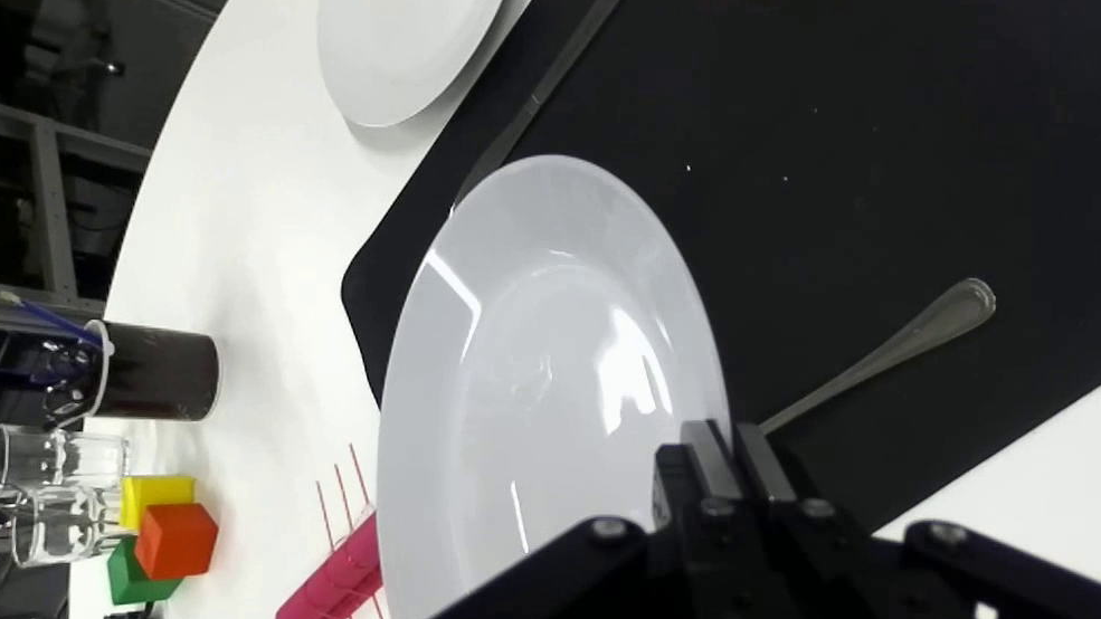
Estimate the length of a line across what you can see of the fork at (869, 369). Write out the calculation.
Actual size ≈ 9.4 cm
Endpoints: (790, 423), (991, 289)
Size in pixels = √((991 - 790)² + (423 - 289)²) = 242 px
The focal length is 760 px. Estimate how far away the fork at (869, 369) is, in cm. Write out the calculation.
Distance from the camera = focal length × actual size / size in pixels = 760 × 9.4 / 242 = 29.5 cm
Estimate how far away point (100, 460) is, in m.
0.872
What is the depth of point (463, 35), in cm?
50.4
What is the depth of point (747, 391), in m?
0.351
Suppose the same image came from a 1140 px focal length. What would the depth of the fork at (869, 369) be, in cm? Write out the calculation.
Distance from the camera = focal length × actual size / size in pixels = 1140 × 9.4 / 242 = 44.3 cm
